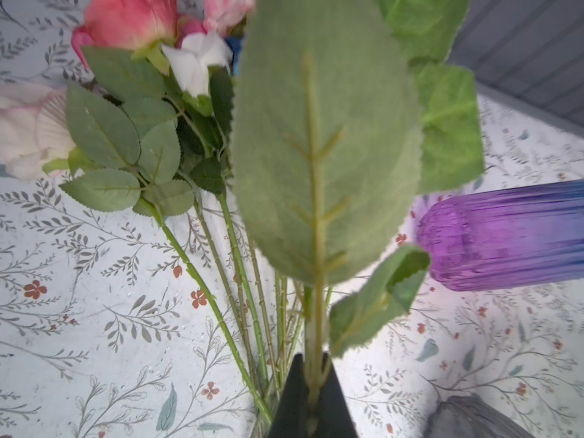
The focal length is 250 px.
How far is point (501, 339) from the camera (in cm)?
33.0
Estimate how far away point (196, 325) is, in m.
0.237
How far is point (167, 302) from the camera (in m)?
0.233
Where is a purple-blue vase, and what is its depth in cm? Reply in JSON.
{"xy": [577, 229], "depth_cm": 17.4}
